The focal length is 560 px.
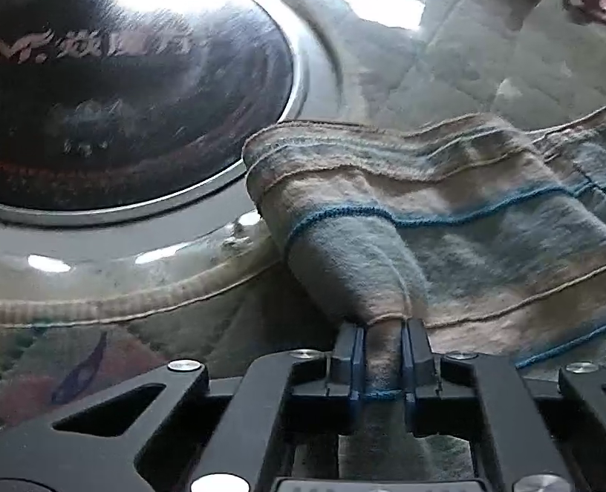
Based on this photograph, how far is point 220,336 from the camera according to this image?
190mm

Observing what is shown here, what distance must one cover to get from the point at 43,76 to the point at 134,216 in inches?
4.06

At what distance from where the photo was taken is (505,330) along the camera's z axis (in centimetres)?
17.7

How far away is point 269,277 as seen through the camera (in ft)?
0.69

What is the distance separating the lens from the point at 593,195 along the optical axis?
218 mm

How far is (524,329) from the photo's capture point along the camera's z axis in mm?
178

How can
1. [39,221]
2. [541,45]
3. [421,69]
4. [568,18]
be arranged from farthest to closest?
[568,18] > [541,45] > [421,69] > [39,221]

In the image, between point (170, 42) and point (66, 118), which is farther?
point (170, 42)

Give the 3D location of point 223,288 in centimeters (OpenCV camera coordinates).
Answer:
(-2.9, 1.6, 20.2)

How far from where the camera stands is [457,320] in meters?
0.18

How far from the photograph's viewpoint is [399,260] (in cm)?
16.8

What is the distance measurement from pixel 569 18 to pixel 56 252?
0.48 meters

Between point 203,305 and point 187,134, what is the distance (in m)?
0.09

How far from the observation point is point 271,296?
20.5cm

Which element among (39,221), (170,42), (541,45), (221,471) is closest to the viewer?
(221,471)

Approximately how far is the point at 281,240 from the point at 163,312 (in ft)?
0.17

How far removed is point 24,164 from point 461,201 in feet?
0.60

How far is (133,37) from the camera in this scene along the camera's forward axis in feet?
0.92

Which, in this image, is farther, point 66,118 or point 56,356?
point 66,118

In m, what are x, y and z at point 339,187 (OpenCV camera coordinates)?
(0.012, -0.020, 0.184)

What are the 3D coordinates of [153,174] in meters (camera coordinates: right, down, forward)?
(-0.064, -0.029, 0.229)

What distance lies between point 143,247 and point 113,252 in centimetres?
1.2

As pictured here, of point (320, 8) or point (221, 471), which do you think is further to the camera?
point (320, 8)
